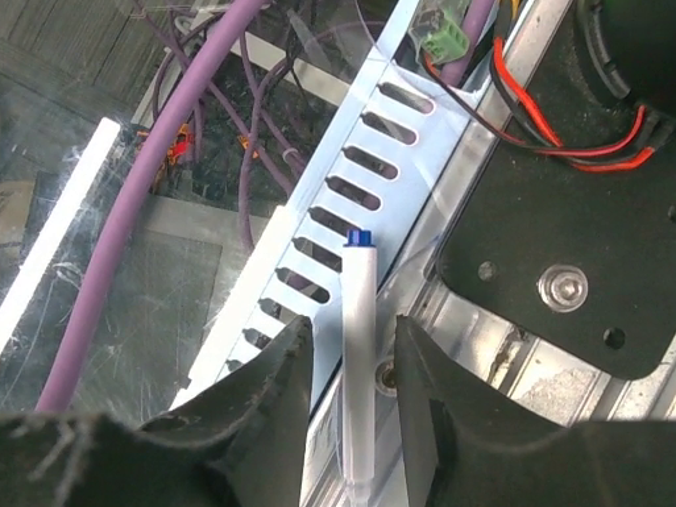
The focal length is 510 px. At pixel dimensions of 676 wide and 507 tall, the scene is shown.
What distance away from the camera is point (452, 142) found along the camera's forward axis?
0.510ft

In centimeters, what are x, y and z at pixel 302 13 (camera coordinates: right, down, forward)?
(-1.1, -7.6, 16.5)

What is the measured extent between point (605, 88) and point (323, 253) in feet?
0.308

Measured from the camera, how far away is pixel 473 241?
14.7 centimetres

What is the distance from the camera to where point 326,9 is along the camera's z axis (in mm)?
165

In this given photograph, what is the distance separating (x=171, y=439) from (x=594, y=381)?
127 millimetres

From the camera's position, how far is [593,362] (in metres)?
0.141

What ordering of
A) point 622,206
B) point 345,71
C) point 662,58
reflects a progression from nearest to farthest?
point 662,58, point 622,206, point 345,71

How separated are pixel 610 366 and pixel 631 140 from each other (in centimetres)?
6.4

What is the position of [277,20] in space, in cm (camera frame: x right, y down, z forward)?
(-1.9, -7.4, 16.5)

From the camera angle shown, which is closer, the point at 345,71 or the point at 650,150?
the point at 650,150

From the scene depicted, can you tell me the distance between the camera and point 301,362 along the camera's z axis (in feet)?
0.380

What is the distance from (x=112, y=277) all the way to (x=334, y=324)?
6.8 centimetres

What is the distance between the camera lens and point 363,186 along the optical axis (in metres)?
0.158

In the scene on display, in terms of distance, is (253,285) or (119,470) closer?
(119,470)

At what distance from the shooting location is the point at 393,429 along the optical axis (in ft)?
0.501

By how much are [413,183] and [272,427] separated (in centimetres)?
9.8

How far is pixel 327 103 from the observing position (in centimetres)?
16.3

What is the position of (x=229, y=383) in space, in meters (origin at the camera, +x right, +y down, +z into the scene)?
(-0.020, 0.024, 0.094)

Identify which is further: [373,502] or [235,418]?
[373,502]

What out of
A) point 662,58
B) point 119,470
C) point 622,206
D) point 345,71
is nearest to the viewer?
point 119,470

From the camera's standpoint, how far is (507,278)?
14.5 centimetres
